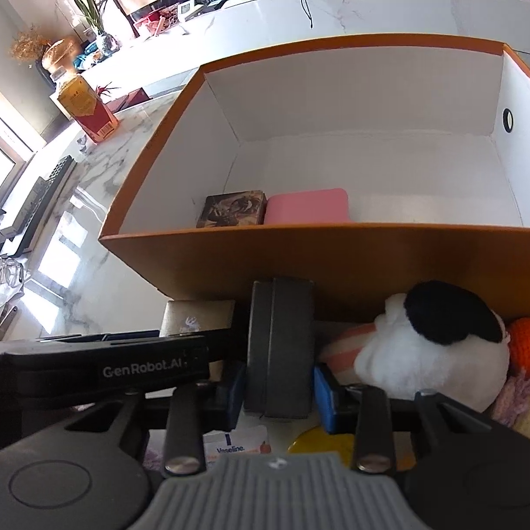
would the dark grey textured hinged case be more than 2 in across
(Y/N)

N

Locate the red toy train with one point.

This image doesn't seem to have a red toy train in it.

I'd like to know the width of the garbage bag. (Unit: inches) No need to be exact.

I don't see the garbage bag anywhere in the frame.

